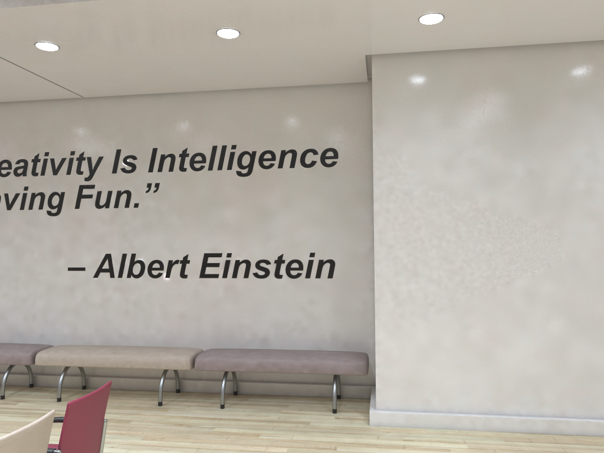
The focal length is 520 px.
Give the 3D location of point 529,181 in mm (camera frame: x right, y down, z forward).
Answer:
(2080, -412, 4785)

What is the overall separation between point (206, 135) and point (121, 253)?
1744 millimetres

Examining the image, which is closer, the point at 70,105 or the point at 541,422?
the point at 541,422

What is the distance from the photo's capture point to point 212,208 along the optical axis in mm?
6133

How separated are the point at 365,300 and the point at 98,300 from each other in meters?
3.21

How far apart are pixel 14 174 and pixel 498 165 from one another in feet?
18.6

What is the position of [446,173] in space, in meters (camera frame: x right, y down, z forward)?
(1.36, -0.50, 4.90)

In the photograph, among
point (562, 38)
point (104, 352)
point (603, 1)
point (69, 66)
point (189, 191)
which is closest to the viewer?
point (603, 1)

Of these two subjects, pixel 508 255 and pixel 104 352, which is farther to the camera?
pixel 104 352

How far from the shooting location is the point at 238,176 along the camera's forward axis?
6091 mm

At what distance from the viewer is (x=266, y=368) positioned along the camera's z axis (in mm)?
5389

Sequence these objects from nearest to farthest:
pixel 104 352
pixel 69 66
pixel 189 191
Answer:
pixel 69 66
pixel 104 352
pixel 189 191

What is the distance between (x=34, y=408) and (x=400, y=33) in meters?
5.20

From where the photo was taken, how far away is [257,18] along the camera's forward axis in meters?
4.16

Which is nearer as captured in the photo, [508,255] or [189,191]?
[508,255]

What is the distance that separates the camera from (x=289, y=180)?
5998 mm

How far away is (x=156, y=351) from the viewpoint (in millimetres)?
5694

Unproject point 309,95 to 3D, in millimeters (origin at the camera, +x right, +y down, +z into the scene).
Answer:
(91, -1508, 5988)

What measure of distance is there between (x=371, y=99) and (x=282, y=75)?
41.5 inches

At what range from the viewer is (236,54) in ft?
16.2

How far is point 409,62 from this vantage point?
4986mm

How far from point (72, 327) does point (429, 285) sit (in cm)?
430

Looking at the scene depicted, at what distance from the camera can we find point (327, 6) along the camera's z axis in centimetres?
396
